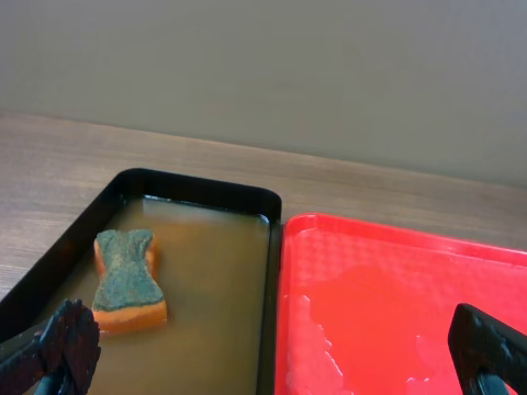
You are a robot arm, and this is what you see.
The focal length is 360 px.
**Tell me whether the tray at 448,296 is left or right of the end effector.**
right

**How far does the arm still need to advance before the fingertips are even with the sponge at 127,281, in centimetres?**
14.8 centimetres

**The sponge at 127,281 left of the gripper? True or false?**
true

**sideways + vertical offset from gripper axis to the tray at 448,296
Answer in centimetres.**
18.2 centimetres right, 18.2 centimetres down

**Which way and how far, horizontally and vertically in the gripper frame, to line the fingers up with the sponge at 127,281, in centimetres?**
11.2 centimetres left, 10.7 centimetres down

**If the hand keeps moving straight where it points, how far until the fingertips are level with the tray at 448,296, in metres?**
0.216 metres

